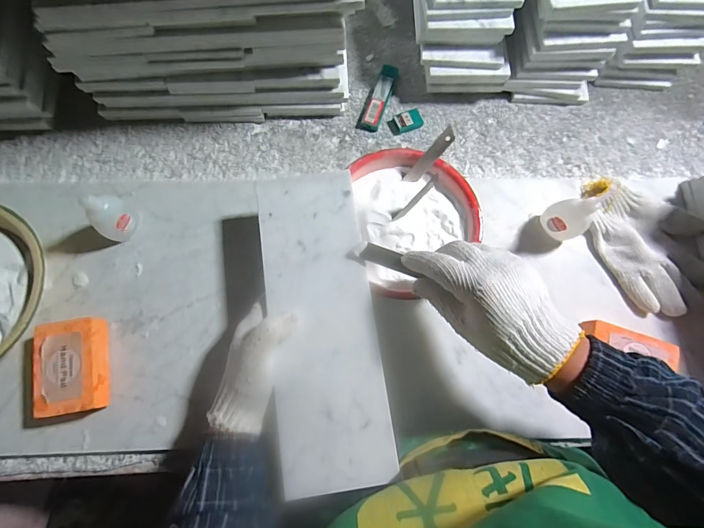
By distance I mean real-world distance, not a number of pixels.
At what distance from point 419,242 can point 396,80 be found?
24.6cm

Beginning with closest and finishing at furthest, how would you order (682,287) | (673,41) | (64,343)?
1. (64,343)
2. (682,287)
3. (673,41)

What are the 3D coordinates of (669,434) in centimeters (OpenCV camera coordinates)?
(21.6, 11.6, 25.1)

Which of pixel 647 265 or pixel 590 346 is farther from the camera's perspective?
pixel 647 265

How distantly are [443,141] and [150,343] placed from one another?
0.386 m

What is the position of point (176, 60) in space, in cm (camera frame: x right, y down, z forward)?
(-19.3, -22.4, 40.5)

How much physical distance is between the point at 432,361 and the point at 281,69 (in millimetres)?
374

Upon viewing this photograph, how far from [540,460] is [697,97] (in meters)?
0.562

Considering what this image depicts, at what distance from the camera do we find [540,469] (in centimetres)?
26.9

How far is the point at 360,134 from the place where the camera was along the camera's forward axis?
489 mm

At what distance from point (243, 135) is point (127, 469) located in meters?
0.406

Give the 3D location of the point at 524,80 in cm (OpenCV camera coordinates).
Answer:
(22.6, -24.0, 48.4)

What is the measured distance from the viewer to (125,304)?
1.362 feet

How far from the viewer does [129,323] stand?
1.348 feet

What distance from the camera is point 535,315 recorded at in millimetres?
287

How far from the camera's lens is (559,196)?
46.3 centimetres

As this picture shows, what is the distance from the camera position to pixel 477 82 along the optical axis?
1.547ft

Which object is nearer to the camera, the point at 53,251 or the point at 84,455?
the point at 84,455

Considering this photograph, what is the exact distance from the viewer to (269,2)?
0.356 m

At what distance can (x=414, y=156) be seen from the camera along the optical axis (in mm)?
418

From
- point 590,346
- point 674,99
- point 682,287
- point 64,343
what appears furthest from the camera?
point 674,99

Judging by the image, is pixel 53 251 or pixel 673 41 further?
pixel 673 41

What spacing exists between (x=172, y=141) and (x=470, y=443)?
489 millimetres
